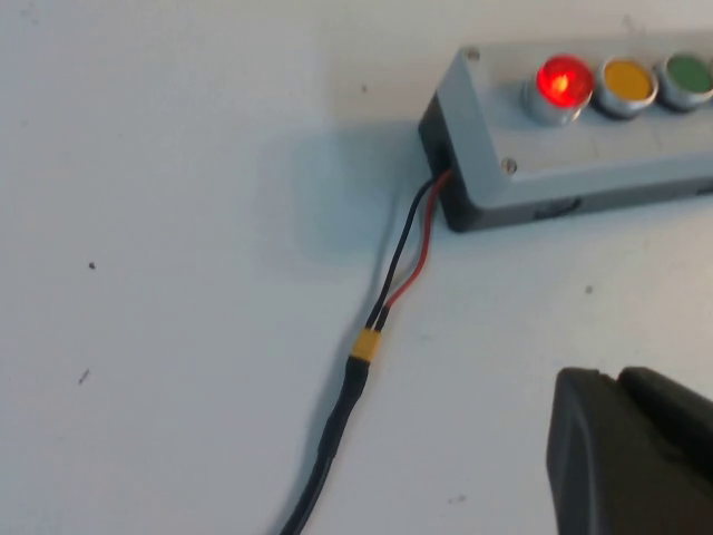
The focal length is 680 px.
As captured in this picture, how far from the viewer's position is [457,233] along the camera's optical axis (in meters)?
0.362

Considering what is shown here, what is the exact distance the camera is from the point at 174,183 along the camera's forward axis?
1.157 ft

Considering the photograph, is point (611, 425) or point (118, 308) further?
point (118, 308)

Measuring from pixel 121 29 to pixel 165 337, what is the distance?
184mm

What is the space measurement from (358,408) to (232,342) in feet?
0.223

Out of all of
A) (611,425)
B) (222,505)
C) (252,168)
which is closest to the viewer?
(611,425)

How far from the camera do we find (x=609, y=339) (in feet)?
1.145

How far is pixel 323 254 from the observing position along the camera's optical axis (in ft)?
1.144

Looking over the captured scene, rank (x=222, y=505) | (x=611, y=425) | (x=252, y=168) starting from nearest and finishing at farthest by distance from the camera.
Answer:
(x=611, y=425) < (x=222, y=505) < (x=252, y=168)

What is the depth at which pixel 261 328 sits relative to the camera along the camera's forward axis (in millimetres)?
330

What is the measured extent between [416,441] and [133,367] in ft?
0.446

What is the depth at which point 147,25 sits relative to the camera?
1.276 ft

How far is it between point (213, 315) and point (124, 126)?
0.117 m

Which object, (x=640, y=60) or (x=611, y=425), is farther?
(x=640, y=60)

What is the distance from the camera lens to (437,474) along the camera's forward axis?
0.314 meters

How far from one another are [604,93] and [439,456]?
7.12 inches

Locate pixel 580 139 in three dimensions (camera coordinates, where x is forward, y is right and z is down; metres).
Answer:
(0.305, 0.099, -0.060)

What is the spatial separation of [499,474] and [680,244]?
166mm

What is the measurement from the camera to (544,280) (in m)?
0.359

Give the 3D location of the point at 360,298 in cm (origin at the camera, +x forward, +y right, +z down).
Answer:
(34.3, 0.1, 1.2)

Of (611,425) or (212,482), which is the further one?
(212,482)

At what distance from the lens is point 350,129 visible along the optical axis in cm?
38.0

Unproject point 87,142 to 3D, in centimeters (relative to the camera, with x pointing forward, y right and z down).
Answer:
(35.5, -14.1, -6.9)
